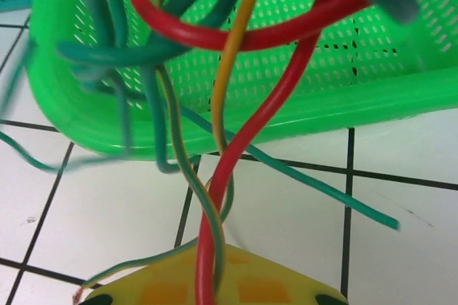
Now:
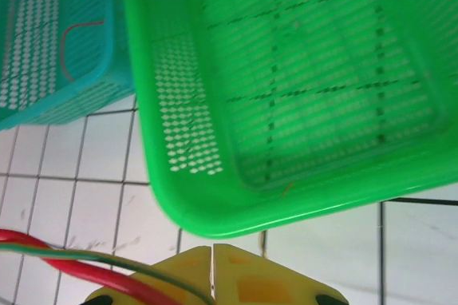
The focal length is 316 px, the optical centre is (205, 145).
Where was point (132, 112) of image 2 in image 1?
[20, 30]
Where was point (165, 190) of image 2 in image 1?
[51, 78]
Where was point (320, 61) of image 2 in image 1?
[288, 11]
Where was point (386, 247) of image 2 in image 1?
[350, 234]
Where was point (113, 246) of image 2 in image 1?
out of view
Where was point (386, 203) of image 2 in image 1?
[353, 178]
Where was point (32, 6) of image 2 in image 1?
out of view
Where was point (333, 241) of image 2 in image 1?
[282, 222]
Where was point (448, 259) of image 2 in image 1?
[423, 251]
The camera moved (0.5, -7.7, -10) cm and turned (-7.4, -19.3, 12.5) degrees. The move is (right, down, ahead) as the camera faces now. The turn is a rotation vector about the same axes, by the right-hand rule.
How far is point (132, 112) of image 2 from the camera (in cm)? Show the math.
Same point in image 1: (20, 30)
Lens distortion: small
With the camera's turn undone = (20, 30) rotated by (7.4, 19.3, -12.5) degrees = (116, 30)
Disparity in y = 30 - 112 = -82 px
Pixels from centre = 30 - 145 = -115 px
Depth = (focal length * move down - pixels from centre * move ahead) / disparity = (316 * (-7.7) - (-115) * (-10)) / (-82) = (-2433.2 - 1150) / (-82) = -3583.2 / (-82) = 43.7 cm
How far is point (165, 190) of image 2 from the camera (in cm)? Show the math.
Same point in image 1: (51, 78)
Lens distortion: small
With the camera's turn undone = (51, 78) rotated by (7.4, 19.3, -12.5) degrees = (151, 65)
Disparity in y = 65 - 190 = -125 px
Pixels from centre = 65 - 145 = -80 px
Depth = (focal length * move down - pixels from centre * move ahead) / disparity = (316 * (-7.7) - (-80) * (-10)) / (-125) = (-2433.2 - 800) / (-125) = -3233.2 / (-125) = 25.9 cm
